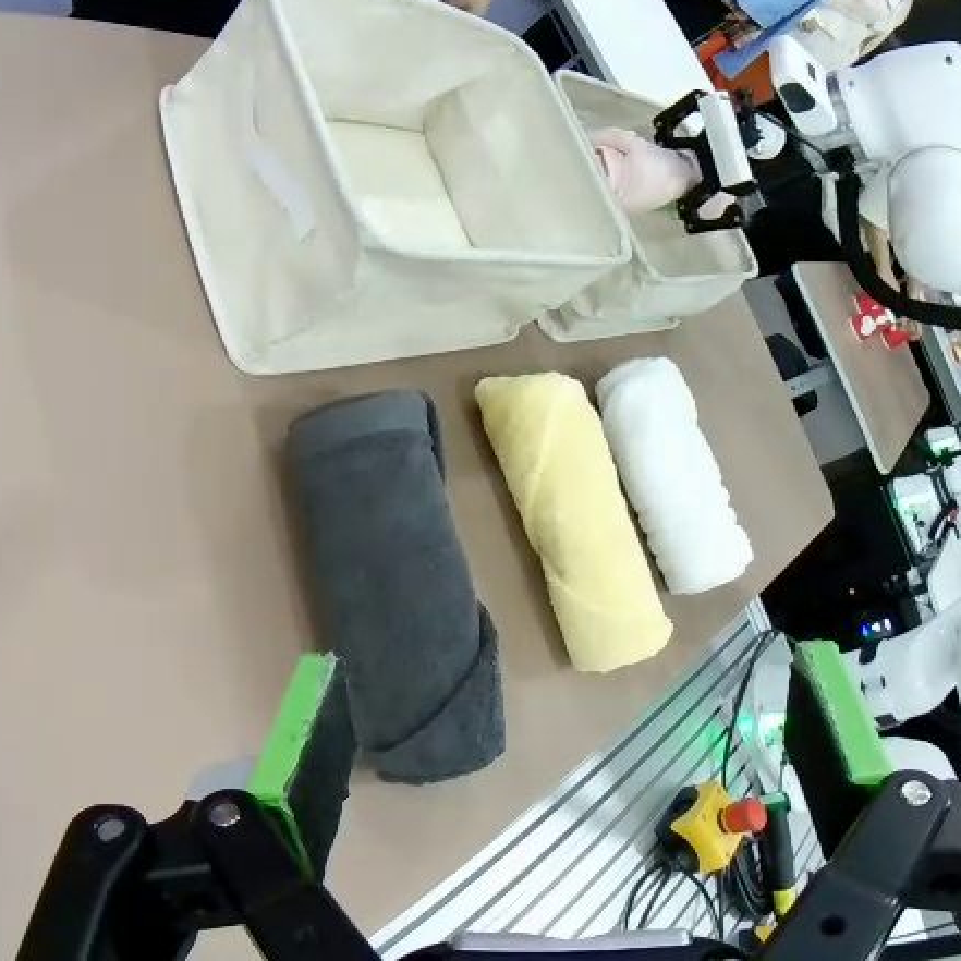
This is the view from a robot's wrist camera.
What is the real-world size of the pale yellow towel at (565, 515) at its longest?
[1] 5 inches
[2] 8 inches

2

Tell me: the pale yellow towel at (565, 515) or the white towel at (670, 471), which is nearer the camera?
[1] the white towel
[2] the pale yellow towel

2

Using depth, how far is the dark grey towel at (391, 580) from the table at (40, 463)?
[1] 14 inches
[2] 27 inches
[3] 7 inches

3

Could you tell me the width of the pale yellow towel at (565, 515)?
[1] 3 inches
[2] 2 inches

1

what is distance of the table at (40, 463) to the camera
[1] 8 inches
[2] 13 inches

2

